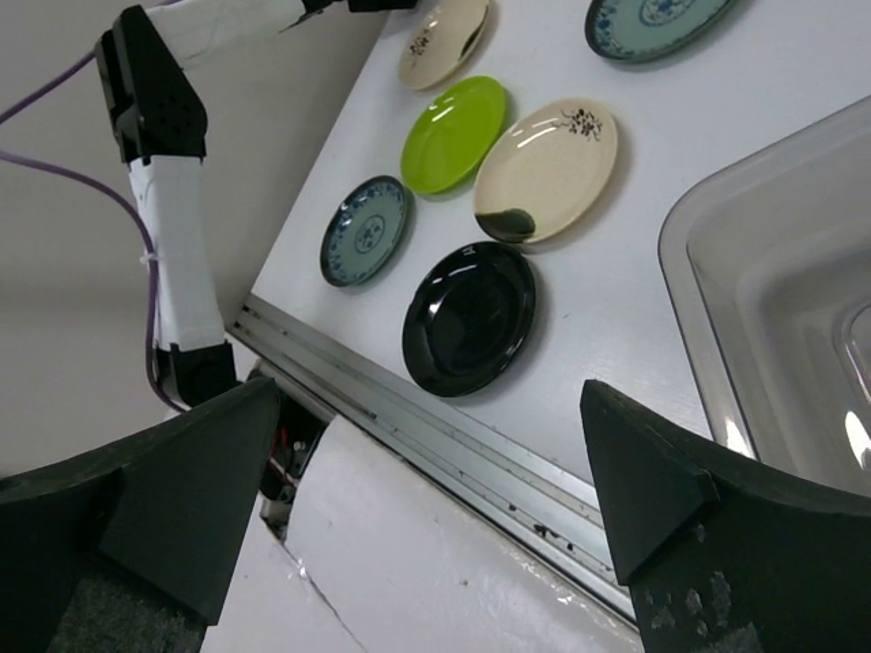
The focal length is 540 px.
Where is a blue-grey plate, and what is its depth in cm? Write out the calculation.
Position in the image: (368, 225)
Opposite edges: (334, 284), (395, 178)
Size in the image = sqrt((395 - 334)^2 + (284 - 178)^2) = 122 px
True size ≈ 15.0 cm
Depth = focal length * true size / size in the image = 540 * 15.0 / 122 = 66.4 cm
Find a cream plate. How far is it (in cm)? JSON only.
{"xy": [445, 37], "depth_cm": 70.9}
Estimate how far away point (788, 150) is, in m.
0.28
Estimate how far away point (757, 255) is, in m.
0.34
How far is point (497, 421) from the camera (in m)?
0.44
